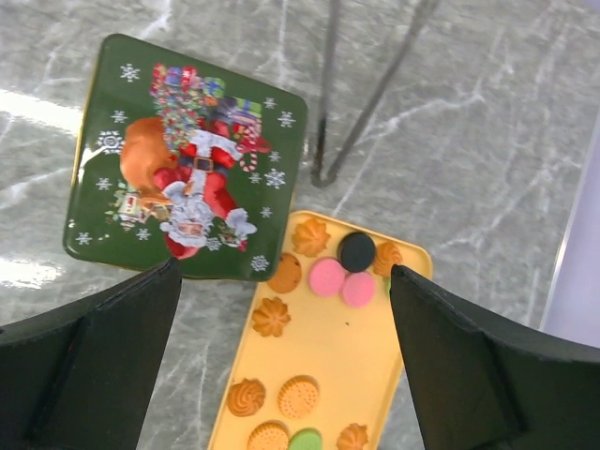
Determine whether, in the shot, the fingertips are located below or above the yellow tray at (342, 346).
above

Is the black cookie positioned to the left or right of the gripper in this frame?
right

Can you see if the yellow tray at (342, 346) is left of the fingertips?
no

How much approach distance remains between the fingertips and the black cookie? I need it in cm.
approx. 17 centimetres

